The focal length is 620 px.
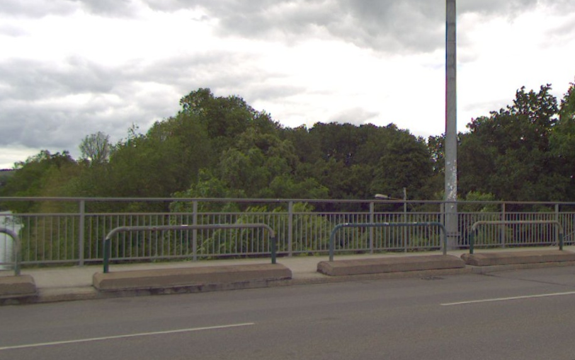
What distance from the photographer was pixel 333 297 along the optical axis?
8.98 meters

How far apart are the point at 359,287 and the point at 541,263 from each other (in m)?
5.73

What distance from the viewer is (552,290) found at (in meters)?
9.34

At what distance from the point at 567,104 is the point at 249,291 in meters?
43.9

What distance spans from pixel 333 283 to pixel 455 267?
3503 mm

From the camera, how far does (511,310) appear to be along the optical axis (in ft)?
25.2

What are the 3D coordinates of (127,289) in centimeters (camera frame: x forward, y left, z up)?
(972, 243, -161)

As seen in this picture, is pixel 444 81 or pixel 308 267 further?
pixel 444 81

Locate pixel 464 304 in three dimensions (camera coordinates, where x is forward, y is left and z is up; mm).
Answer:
(8091, -2365, -1597)

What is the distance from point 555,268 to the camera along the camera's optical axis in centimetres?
1247

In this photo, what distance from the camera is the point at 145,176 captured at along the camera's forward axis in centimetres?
5357

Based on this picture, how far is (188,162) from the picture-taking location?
65862 mm

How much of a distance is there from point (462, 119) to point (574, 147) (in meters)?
10.2

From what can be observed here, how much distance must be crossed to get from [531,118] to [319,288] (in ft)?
153

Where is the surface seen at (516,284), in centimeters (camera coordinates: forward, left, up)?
(1007, -382, -167)

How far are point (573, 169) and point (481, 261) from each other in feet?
141

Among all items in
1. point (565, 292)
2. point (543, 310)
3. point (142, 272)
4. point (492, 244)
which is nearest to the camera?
point (543, 310)

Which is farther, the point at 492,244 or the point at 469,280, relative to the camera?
the point at 492,244

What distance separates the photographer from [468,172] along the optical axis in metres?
49.2

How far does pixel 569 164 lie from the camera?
52.1 meters

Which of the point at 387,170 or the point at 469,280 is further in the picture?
the point at 387,170

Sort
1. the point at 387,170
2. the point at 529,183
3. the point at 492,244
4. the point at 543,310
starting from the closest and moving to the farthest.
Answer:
the point at 543,310 < the point at 492,244 < the point at 529,183 < the point at 387,170

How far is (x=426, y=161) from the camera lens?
67481mm
